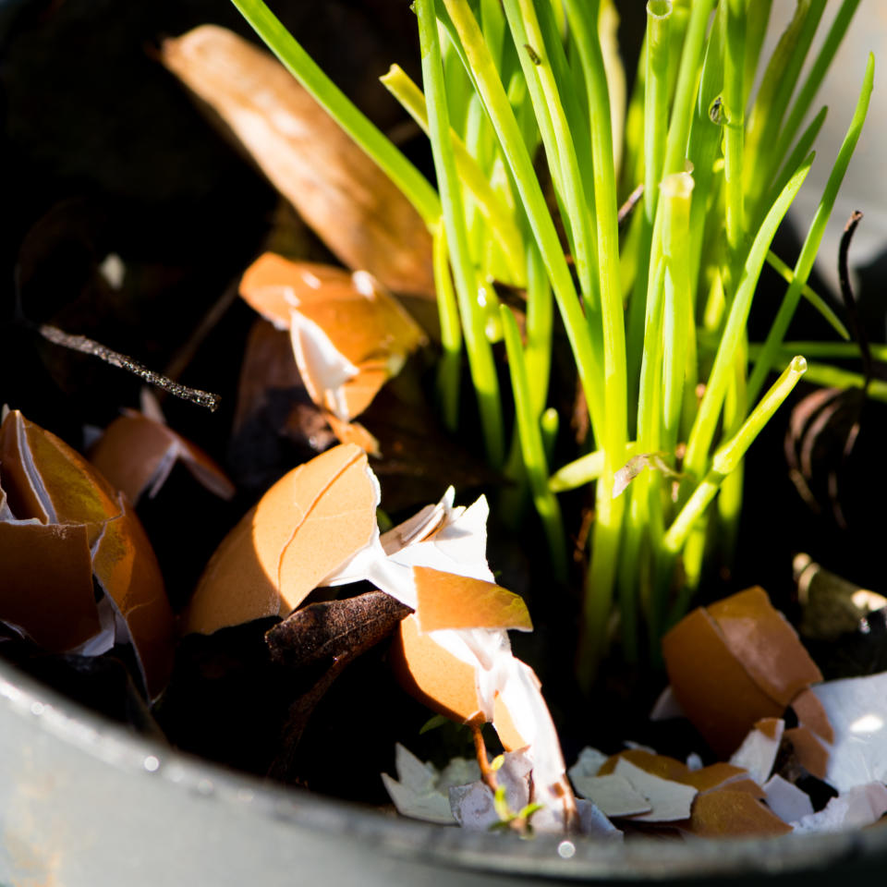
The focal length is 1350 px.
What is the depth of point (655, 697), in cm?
30.0
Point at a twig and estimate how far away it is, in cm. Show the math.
Location: (126, 365)
Edges: (24, 321), (218, 404)
Apparent size = √((218 - 24)² + (404 - 321)²) = 211 px
Physical size ≈ 4.1 cm
Distance = focal length · physical size / apparent size = 1350 · 4.1 / 211 = 26.2 cm
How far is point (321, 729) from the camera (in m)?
0.255
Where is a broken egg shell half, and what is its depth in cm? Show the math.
Location: (288, 541)
Edges: (185, 630), (368, 467)
Apparent size = √((368 - 185)² + (630 - 467)²) = 245 px
Physical size ≈ 4.5 cm
Distance = focal length · physical size / apparent size = 1350 · 4.5 / 245 = 24.8 cm
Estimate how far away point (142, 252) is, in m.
0.349
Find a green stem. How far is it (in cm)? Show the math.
Location: (812, 236)
Edges: (751, 397), (873, 56)
Apparent size = √((873 - 751)² + (397 - 56)²) = 362 px
Physical size ≈ 6.6 cm
Distance = focal length · physical size / apparent size = 1350 · 6.6 / 362 = 24.6 cm
